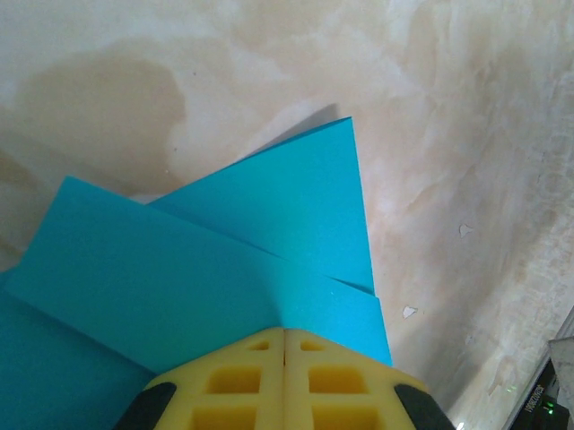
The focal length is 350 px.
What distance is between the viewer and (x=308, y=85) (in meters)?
0.085

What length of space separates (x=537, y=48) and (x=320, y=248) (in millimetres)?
185

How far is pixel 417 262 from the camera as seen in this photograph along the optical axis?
139 mm

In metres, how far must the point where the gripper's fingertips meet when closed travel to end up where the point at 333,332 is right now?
0.015

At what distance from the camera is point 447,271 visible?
160 millimetres

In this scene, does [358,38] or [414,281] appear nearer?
[358,38]

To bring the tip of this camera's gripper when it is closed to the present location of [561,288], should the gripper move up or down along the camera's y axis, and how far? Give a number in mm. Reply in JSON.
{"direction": "down", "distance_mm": 40}

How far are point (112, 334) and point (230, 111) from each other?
48mm

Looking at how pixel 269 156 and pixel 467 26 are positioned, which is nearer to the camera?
pixel 269 156

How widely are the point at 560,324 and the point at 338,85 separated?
46.5 centimetres

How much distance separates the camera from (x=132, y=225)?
0.197 feet

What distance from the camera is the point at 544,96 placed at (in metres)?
0.209

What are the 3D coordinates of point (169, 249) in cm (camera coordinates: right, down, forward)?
(-2.1, 0.6, 6.5)

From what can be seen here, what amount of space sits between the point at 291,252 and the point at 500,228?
0.167 m

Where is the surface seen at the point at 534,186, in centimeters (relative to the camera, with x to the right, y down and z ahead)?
(16.7, -2.1, 23.0)

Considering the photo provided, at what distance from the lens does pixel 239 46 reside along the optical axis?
2.80 inches

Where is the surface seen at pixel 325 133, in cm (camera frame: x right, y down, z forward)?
(1.1, -2.1, 8.7)

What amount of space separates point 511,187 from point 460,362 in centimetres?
10.3

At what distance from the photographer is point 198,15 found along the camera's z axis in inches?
2.54

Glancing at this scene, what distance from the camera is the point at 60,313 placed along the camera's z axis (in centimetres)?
5.6

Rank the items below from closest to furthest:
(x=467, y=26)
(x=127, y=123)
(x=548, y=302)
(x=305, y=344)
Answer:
(x=127, y=123)
(x=305, y=344)
(x=467, y=26)
(x=548, y=302)

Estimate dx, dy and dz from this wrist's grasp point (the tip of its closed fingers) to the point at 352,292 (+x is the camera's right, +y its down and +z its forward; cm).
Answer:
(2.0, -1.3, 0.8)

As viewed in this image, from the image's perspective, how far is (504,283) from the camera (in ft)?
0.736

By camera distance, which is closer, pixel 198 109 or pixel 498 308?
pixel 198 109

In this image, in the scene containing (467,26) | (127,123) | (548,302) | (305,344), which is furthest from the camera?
(548,302)

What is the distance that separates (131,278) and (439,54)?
122 mm

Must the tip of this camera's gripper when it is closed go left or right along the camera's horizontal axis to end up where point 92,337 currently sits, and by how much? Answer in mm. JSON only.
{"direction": "left", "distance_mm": 33}
